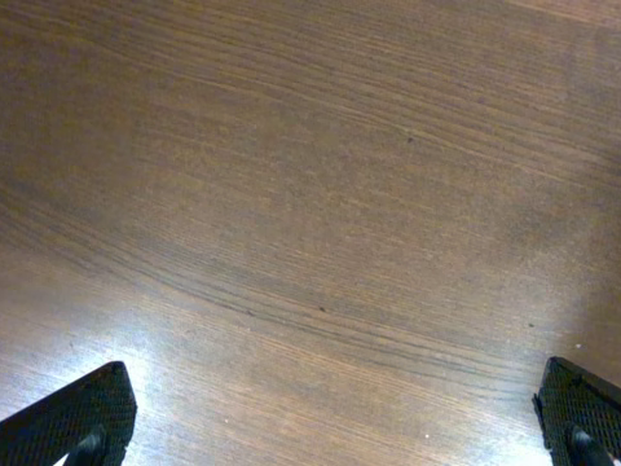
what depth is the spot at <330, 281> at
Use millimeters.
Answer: ~320 mm
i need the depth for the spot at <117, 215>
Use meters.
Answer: ~0.348 m
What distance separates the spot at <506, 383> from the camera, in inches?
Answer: ~11.9 in
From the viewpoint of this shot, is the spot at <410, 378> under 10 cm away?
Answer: no
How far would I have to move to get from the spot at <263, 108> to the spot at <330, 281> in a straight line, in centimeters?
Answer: ~14.0 cm
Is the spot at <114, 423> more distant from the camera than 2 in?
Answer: yes
